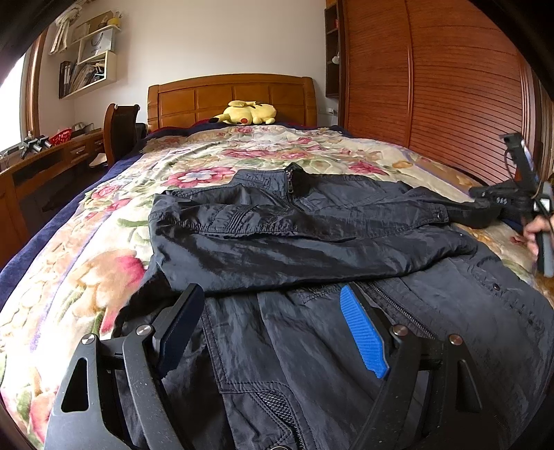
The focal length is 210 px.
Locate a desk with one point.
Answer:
(45,156)

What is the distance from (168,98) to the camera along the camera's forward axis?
4.356 ft

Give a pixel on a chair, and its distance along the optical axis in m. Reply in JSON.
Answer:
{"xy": [119, 128], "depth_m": 0.865}

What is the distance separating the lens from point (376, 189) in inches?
17.22

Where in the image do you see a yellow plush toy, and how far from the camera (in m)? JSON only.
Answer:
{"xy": [246, 113], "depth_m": 1.371}

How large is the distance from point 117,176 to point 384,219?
877 millimetres

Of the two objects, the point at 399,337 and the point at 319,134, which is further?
the point at 319,134

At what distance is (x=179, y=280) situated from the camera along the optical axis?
197 mm

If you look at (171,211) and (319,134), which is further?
(319,134)

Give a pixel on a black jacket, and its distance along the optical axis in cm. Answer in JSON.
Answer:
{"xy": [312, 249], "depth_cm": 25.6}

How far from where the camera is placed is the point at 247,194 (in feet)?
1.251

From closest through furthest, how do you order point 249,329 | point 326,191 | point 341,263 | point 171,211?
point 249,329, point 341,263, point 171,211, point 326,191

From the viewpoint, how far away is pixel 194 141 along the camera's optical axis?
1136 millimetres

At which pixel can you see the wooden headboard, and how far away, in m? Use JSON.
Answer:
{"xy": [229, 97], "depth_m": 1.456}

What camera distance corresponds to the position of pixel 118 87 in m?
1.170

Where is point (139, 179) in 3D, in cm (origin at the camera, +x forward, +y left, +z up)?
(58.5, 42.4, 17.7)

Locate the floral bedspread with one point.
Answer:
(87, 270)

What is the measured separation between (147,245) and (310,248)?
0.235 meters

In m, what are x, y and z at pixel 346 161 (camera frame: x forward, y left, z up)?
(0.737, -0.280, 0.273)

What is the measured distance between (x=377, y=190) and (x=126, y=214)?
0.547m

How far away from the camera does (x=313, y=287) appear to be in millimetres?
209

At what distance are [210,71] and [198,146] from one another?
3.226 ft

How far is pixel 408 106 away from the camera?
85.1 centimetres
